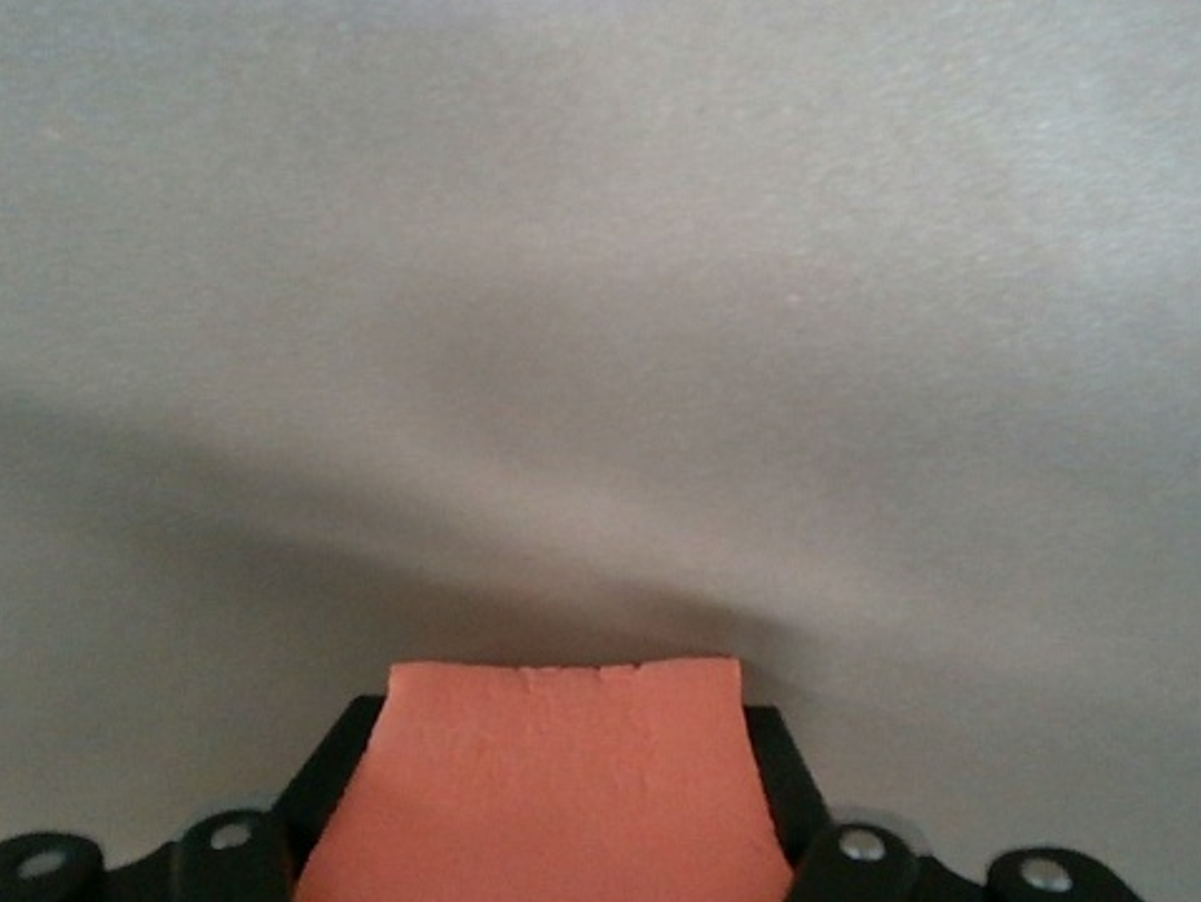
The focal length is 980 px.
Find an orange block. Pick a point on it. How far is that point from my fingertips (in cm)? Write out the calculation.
Where the fingertips would meet: at (567, 786), depth ≈ 16.4 cm
Orange block: at (546, 825), depth ≈ 11.9 cm
Ahead = object depth - fingertip depth = 11.9 - 16.4 = -4.5 cm
Right of the fingertips ≈ 0.0 cm
Down from the fingertips ≈ -1.2 cm
Straight-line distance = √(ahead² + right² + down²) = √((-4.5)² + 0.0² + (-1.2)²) = 4.7 cm
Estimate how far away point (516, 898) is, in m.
0.109
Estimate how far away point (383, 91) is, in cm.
12.5
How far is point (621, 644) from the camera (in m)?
0.148
